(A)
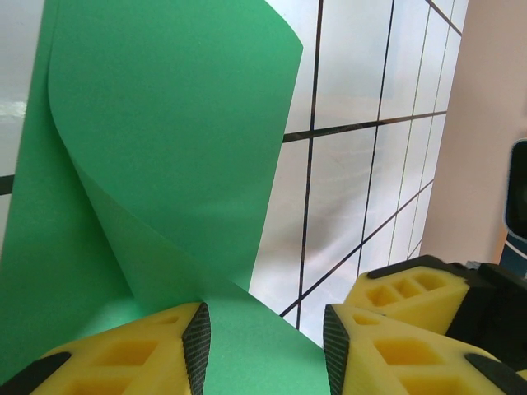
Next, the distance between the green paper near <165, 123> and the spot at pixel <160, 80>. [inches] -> 0.5in.
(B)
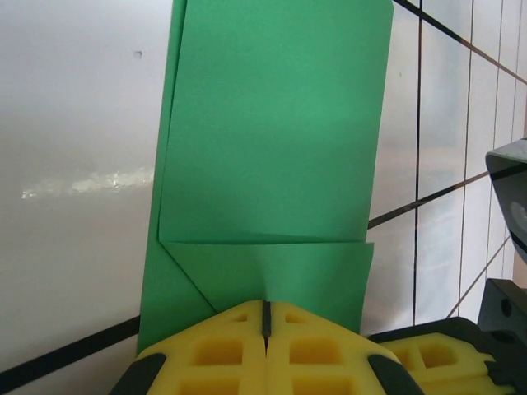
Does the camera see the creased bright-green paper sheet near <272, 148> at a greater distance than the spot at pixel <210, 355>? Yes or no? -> Yes.
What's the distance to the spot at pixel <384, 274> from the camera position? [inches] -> 6.3in.
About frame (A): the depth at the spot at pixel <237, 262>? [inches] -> 5.5in.
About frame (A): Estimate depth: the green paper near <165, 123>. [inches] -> 3.8in.
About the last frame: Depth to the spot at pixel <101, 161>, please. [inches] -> 2.5in.
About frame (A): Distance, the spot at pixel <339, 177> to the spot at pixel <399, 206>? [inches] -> 7.1in.
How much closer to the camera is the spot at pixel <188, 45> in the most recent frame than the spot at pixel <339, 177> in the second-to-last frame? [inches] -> 5.3in.
